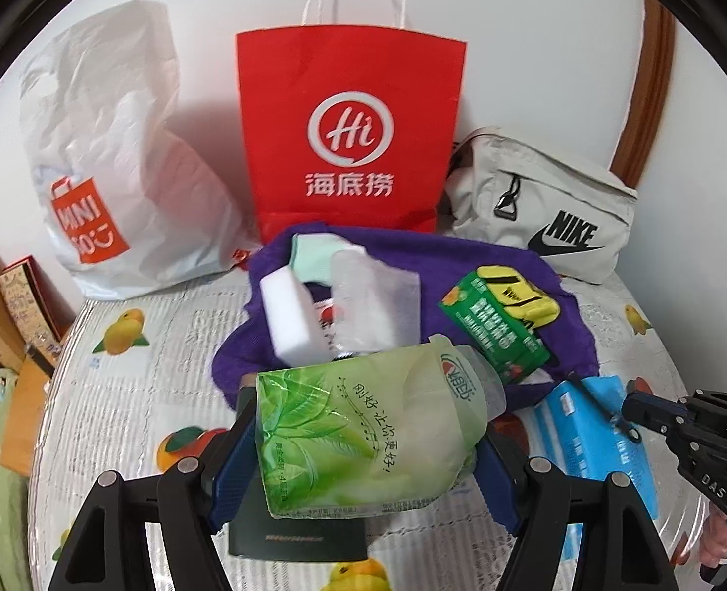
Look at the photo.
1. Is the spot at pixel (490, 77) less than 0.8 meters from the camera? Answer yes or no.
yes
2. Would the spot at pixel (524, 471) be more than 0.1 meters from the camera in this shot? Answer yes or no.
no
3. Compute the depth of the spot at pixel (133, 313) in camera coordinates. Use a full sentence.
The camera is separated from the spot at pixel (133, 313) by 0.285 meters.
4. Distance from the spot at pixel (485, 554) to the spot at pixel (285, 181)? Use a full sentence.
The 3D distance between the spot at pixel (285, 181) and the spot at pixel (485, 554) comes to 0.404 meters.
